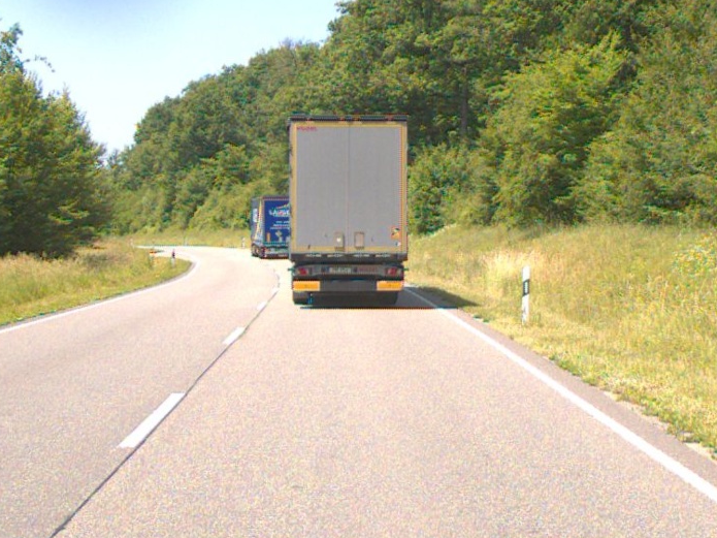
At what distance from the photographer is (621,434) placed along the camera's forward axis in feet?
43.2

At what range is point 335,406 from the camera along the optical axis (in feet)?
49.5

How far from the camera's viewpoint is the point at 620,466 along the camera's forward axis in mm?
11278

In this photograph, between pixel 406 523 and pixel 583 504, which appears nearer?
pixel 406 523

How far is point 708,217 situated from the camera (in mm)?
43485

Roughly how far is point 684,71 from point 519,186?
1864cm

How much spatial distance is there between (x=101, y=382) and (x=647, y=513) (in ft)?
29.6

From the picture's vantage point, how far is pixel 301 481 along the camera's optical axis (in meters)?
10.6

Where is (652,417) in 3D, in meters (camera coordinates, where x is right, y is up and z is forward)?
(2.58, -1.24, 14.61)

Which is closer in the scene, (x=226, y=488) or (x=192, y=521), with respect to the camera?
(x=192, y=521)

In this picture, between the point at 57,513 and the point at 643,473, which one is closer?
the point at 57,513

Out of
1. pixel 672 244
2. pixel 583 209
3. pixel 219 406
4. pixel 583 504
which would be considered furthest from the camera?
pixel 583 209

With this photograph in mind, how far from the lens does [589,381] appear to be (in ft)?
59.5

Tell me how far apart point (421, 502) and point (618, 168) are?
45.8 m

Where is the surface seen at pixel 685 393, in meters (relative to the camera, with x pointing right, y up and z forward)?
(3.14, -1.14, 15.95)

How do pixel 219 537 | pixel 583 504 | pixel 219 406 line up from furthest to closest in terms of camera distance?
pixel 219 406 > pixel 583 504 > pixel 219 537

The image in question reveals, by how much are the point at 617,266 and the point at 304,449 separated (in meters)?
30.5

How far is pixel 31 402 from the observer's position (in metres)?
15.3

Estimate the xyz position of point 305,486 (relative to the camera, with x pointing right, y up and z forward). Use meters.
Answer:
(-0.32, -1.28, 10.34)

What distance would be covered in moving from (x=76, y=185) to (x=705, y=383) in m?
58.1

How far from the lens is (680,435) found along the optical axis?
522 inches

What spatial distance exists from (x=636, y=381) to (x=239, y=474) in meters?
7.64

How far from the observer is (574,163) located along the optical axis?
6486cm
